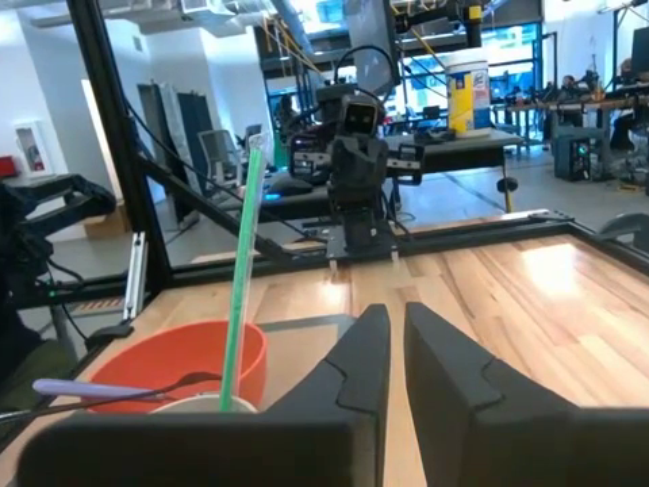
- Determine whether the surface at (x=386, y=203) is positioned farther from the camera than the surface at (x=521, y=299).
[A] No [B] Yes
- B
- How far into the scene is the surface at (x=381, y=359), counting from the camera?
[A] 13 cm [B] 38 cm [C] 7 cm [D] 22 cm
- C
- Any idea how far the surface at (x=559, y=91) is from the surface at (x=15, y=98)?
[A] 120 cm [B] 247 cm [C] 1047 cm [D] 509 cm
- D
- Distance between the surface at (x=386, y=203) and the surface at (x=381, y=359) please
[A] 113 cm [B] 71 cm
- B
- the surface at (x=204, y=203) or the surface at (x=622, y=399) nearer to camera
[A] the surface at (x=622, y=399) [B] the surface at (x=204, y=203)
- A
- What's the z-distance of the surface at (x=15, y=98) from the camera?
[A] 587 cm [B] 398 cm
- B
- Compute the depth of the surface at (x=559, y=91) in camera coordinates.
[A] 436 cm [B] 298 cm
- A
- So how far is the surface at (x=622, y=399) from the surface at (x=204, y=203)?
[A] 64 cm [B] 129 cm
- A
